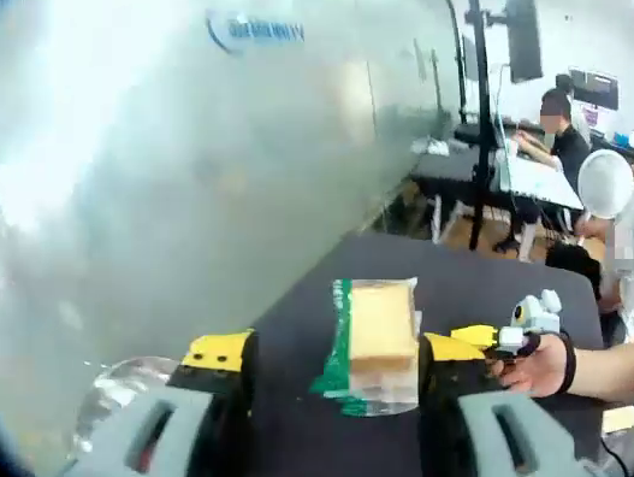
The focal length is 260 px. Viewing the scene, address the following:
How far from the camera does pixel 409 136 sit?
102.2 centimetres

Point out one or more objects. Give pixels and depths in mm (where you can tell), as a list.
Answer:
- stand (479,95)
- frosted glass wall (179,168)
- dark table (504,294): 411 mm
- bread (380,330)

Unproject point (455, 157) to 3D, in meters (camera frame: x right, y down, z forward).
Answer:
(0.739, -0.434, 1.170)

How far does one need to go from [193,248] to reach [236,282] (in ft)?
0.389

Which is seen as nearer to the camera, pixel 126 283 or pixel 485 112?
pixel 126 283

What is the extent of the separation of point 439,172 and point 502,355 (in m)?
0.952

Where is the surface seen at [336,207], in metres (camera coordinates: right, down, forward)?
(0.052, -0.083, 0.684)

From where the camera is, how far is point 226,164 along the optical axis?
392mm

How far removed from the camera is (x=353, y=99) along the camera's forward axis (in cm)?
63.3

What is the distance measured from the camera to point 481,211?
2.512ft

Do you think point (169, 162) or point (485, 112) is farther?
point (485, 112)

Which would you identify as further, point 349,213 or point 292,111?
point 349,213

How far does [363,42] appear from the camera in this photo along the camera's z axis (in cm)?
60.8

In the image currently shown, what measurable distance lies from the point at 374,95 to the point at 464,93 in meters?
1.839

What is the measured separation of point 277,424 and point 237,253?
30.5cm

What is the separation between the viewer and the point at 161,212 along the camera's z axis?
1.051 ft

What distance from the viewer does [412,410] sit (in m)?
0.289

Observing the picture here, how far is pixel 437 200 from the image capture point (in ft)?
3.476
